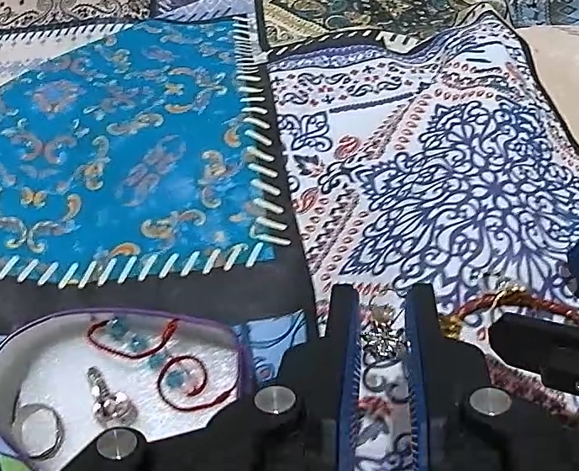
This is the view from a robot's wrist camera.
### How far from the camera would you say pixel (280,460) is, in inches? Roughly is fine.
3 inches, roughly.

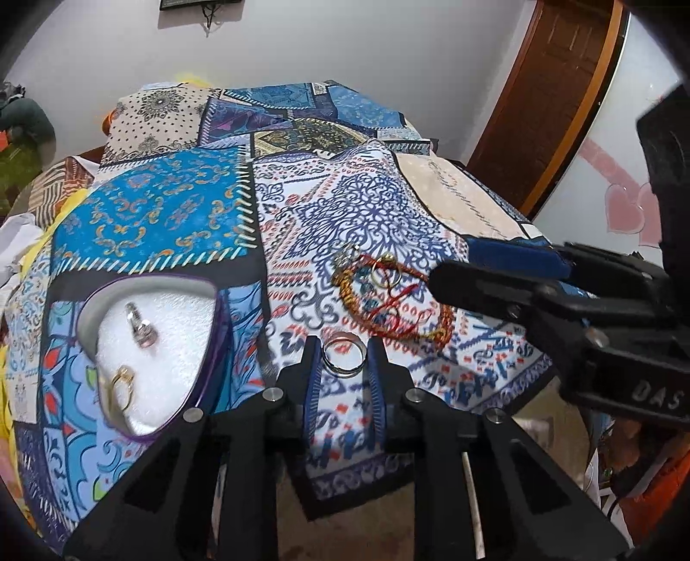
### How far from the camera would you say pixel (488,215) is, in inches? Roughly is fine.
12 inches, roughly.

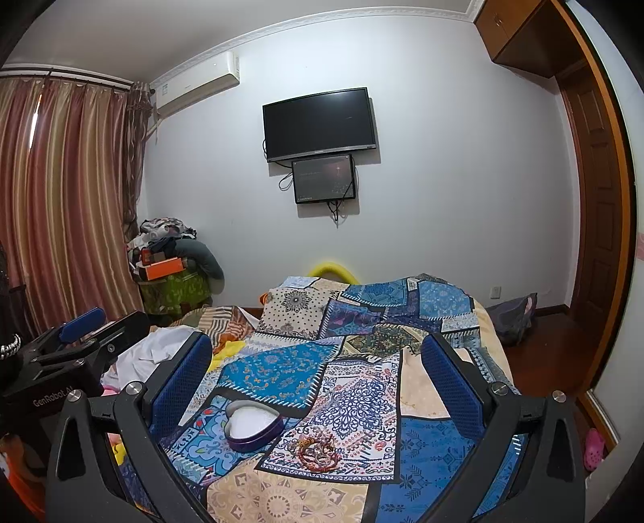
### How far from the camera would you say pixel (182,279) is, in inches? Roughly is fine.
64 inches, roughly.

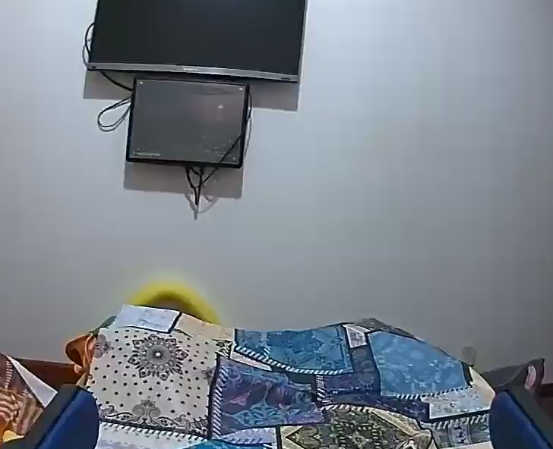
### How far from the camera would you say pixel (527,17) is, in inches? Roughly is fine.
68 inches, roughly.

